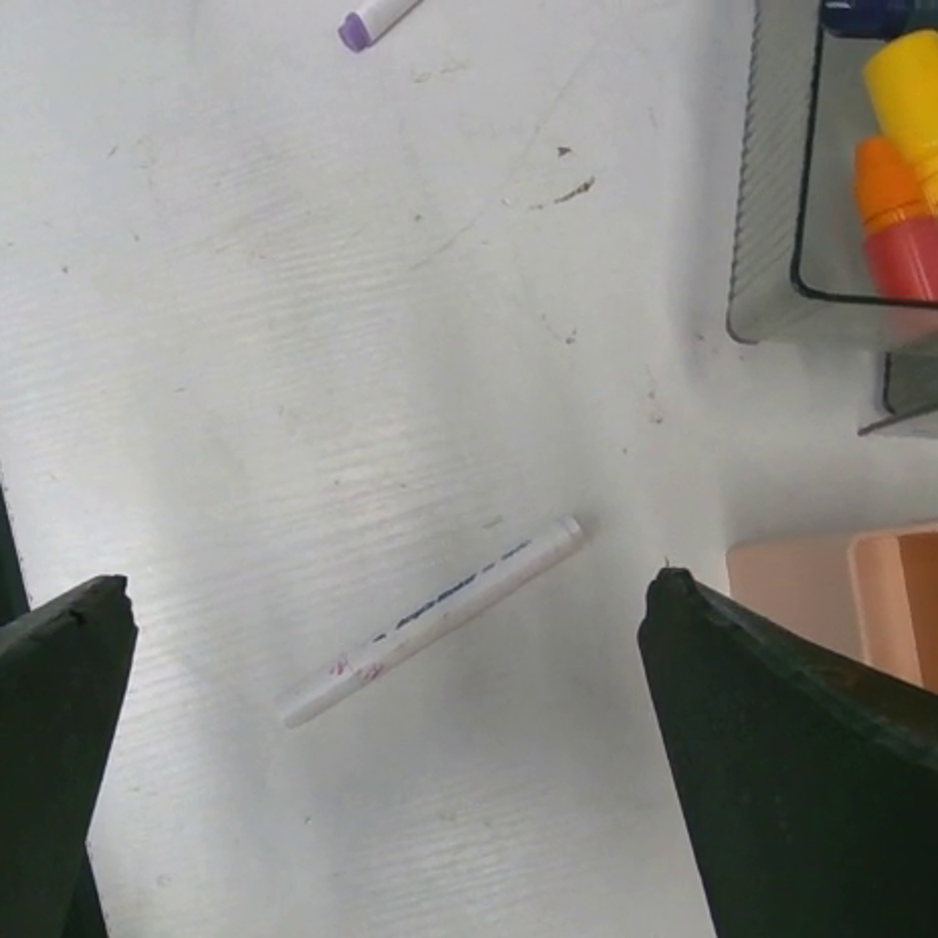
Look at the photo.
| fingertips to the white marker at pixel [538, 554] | 17 cm. |
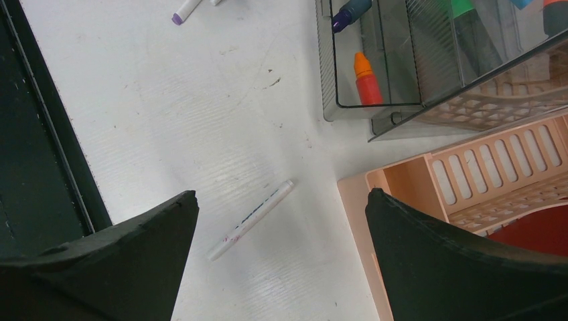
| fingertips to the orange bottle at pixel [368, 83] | 19 cm. |
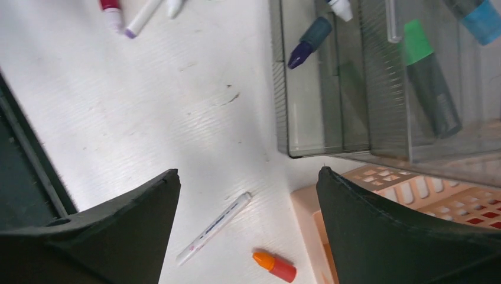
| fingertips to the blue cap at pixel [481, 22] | 25 cm. |
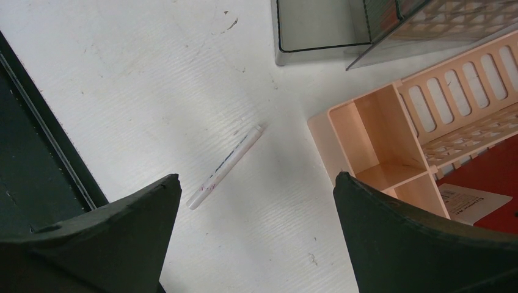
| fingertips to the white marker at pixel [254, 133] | 16 cm. |
